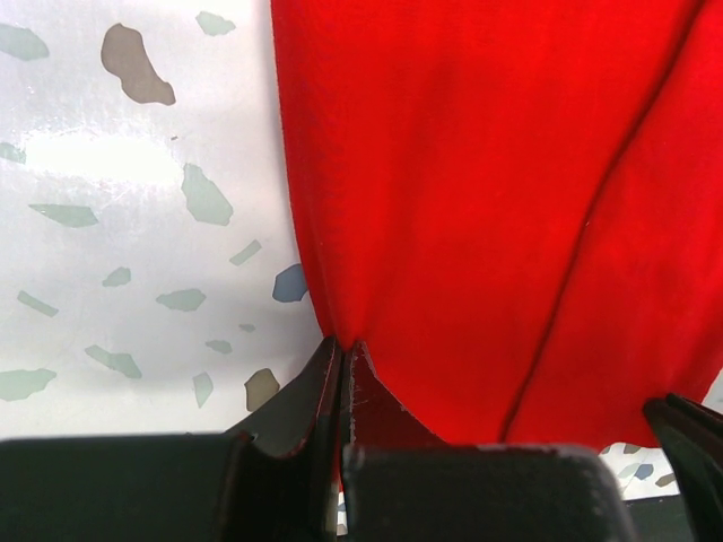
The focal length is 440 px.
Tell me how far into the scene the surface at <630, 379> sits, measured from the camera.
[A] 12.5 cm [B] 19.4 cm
[B]
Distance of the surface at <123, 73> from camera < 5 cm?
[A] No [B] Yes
[A]
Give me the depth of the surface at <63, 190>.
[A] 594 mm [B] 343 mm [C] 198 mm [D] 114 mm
[D]
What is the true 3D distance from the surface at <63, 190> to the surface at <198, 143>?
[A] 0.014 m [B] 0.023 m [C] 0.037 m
[C]
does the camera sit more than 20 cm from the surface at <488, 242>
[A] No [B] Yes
[A]
